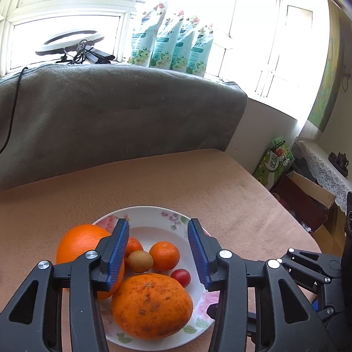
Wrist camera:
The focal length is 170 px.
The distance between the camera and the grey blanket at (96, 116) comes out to 0.21 m.
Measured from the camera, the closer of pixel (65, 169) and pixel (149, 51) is pixel (65, 169).
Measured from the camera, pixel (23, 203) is 0.18 m away.
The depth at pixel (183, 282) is 0.16 m.
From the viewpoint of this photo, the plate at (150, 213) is 0.22 m away.
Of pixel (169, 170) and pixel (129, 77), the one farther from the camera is pixel (169, 170).
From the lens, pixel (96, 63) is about 0.20 m away.
